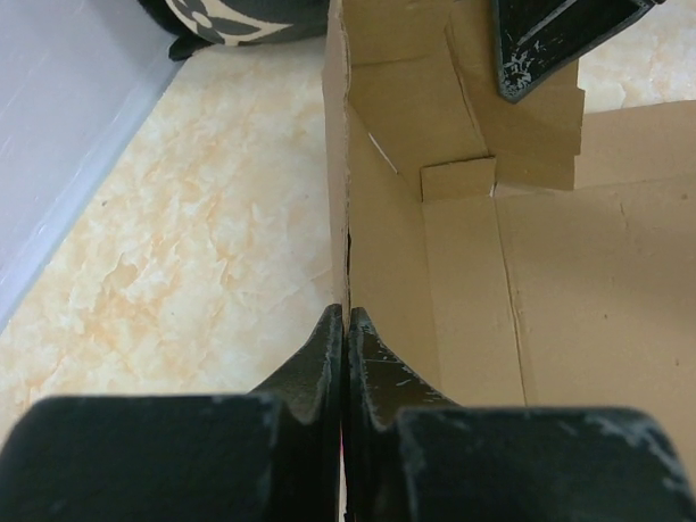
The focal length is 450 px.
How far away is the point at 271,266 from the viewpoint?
0.387 metres

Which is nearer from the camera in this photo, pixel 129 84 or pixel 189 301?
pixel 189 301

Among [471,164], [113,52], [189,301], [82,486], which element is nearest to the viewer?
[82,486]

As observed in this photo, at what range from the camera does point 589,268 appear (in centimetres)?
33.5

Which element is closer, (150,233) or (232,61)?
(150,233)

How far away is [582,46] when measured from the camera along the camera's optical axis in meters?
0.190

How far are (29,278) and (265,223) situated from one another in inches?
9.65

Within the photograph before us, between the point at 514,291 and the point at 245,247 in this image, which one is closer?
the point at 514,291

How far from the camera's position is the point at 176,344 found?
385mm

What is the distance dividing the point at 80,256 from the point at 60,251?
0.076ft

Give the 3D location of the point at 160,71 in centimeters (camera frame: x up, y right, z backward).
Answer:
(20.0, -19.7, -46.4)

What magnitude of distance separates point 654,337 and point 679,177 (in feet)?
0.416

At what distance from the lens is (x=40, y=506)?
0.096ft

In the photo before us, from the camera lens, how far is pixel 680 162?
34.2cm

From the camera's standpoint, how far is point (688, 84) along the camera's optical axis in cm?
36.1

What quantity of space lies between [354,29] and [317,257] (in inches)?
8.16

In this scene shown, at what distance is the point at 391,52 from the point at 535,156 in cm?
14.4

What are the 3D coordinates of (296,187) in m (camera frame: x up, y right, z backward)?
(0.067, -0.047, -0.401)

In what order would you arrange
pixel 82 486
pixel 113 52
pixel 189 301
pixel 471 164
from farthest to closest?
pixel 113 52, pixel 189 301, pixel 471 164, pixel 82 486

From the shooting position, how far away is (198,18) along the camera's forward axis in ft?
1.278

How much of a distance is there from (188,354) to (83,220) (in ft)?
0.589

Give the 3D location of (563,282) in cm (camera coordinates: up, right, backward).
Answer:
(-1.6, 16.4, -33.6)

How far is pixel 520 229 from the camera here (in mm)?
350
